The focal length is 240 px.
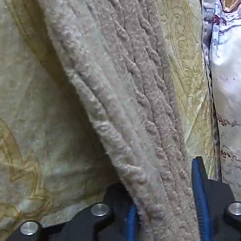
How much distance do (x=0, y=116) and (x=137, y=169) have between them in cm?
5.2

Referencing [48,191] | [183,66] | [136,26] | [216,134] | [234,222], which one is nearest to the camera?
[234,222]

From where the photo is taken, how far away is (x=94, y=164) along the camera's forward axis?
0.108 metres

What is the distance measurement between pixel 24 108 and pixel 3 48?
0.023 m

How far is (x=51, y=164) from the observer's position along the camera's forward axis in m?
0.092

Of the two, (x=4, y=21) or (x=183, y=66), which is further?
(x=183, y=66)

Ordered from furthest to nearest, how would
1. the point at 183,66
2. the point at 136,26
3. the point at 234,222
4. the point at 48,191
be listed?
the point at 183,66 → the point at 136,26 → the point at 48,191 → the point at 234,222

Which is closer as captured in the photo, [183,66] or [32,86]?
[32,86]

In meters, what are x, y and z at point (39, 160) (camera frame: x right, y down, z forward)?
(-0.032, 0.015, 0.087)

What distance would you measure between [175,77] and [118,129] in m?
0.101

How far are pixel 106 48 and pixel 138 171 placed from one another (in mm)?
50

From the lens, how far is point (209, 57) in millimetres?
211

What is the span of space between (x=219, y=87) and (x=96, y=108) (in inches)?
6.40

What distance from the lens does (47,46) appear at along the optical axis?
3.39 inches

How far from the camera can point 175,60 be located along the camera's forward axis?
0.166 m

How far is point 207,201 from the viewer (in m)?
0.081

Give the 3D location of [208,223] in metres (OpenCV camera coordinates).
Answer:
(0.028, 0.035, 0.070)

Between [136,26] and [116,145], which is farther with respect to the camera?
[136,26]

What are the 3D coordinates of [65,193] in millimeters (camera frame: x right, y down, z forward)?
(-24, 31, 97)

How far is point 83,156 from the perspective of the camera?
4.04 inches

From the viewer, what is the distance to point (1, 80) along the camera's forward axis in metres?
0.075

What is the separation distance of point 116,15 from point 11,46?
5.2 cm

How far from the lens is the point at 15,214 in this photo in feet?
0.257
